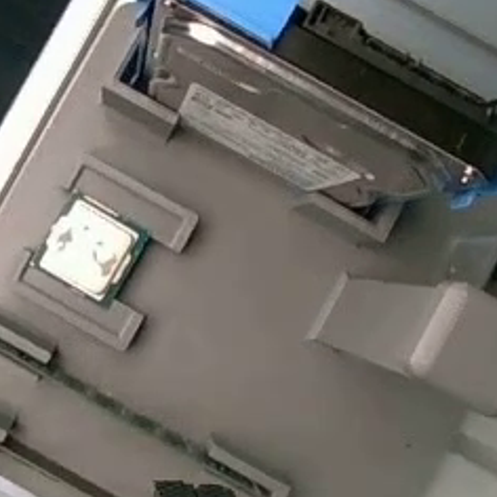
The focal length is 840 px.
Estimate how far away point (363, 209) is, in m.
0.332
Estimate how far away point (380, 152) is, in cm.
23.3
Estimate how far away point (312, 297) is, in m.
0.360
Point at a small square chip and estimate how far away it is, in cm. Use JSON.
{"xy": [91, 249], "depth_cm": 34.8}
